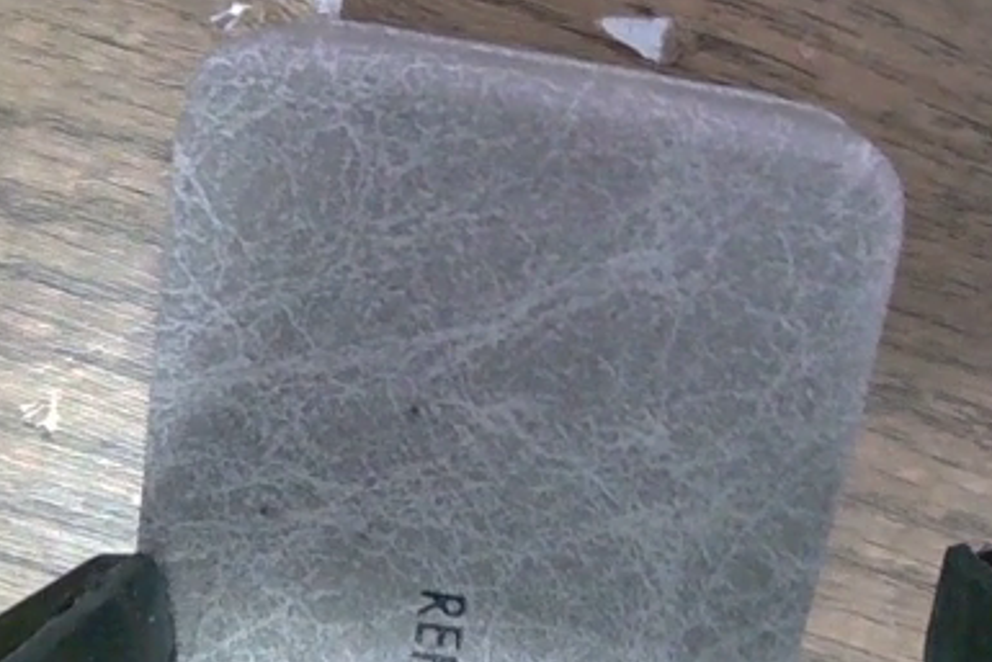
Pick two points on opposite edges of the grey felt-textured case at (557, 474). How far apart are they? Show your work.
Real span ~ 6.3 cm
Edge pixels: (151, 436), (834, 500)
Span in pixels = sqrt((834 - 151)**2 + (500 - 436)**2) = 686 px
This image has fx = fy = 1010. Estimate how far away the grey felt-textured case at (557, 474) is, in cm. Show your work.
Distance from the camera = focal length * real span / span in pixels = 1010 * 6.3 / 686 = 9.3 cm
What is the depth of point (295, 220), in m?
0.087
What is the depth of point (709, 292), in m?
0.088
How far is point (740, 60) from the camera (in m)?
0.119
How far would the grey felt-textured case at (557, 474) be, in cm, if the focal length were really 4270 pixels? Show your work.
Distance from the camera = focal length * real span / span in pixels = 4270 * 6.3 / 686 = 39.2 cm
